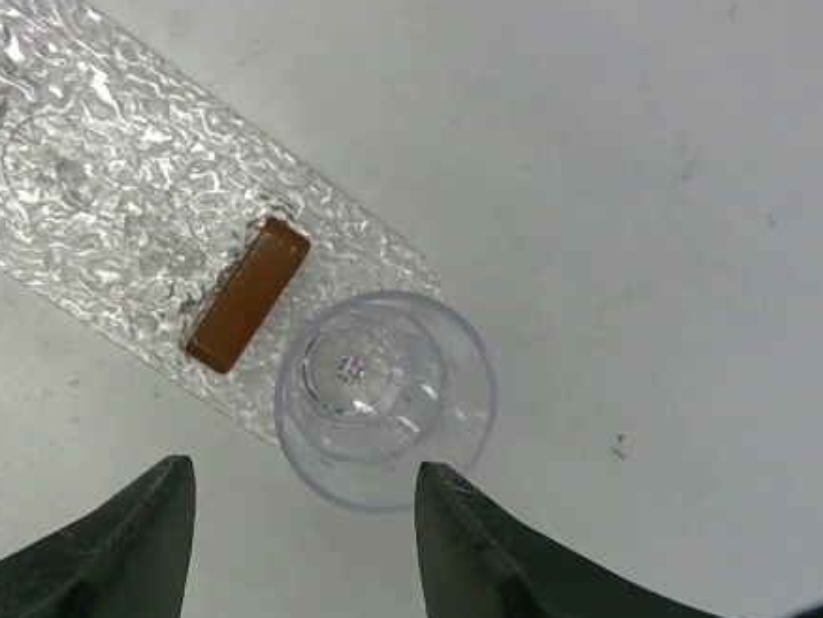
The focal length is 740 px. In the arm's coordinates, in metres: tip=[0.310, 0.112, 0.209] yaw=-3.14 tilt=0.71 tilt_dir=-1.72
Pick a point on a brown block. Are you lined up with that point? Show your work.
Brown block: at (238, 311)
Spot straight below the gripper: (250, 352)
Error right in the picture ≈ -0.008 m
Error up in the picture ≈ 0.025 m
Picture right, in the arm's axes = (cos(yaw), sin(yaw)) = (cos(-3.14), sin(-3.14)) = (-1.000, -0.002)
Picture up, in the arm's axes = (-sin(yaw), cos(yaw)) = (0.002, -1.000)
Move = error right × picture right + error up × picture up = -0.008 × (-1.000, -0.002) + 0.025 × (0.002, -1.000) = (0.008, -0.025) m
New position = tip + move = (0.310, 0.112) + (0.008, -0.025) = (0.318, 0.087) m
Distance to move = √(0.008² + (-0.025)²) = 0.026 m
Lined up (within 0.02 m)? 0.026 ≥ 0.02, so no
